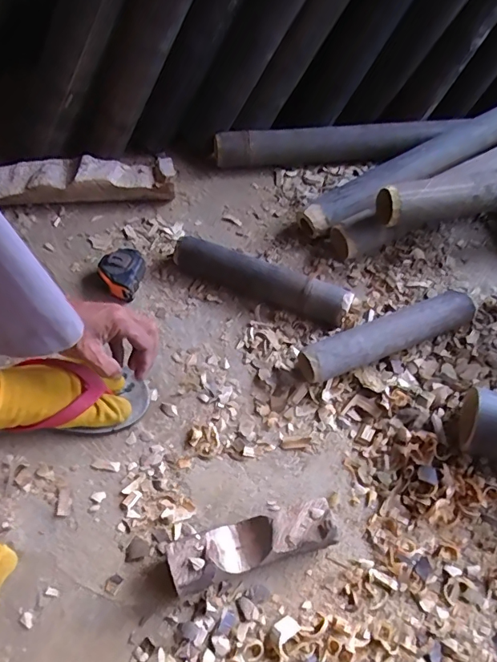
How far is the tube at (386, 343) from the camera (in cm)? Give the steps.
Edge pixels: (298, 369), (474, 302)
True span ≈ 23.6 cm
Span in the image = √((474 − 298)² + (369 − 302)²) = 188 px
Focal length ≈ 470 px
Depth = focal length × true span / span in the image = 470 × 23.6 / 188 = 59.0 cm
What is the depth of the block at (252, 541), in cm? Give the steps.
Edge pixels: (169, 571), (332, 514)
True span ≈ 16.9 cm
Span in the image = √((332 − 169)² + (571 − 514)²) = 173 px
Depth = focal length × true span / span in the image = 470 × 16.9 / 173 = 45.9 cm
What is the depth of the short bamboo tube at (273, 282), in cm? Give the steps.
Edge pixels: (174, 249), (348, 311)
True span ≈ 25.1 cm
Span in the image = √((348 − 174)² + (311 − 249)²) = 185 px
Depth = focal length × true span / span in the image = 470 × 25.1 / 185 = 63.8 cm
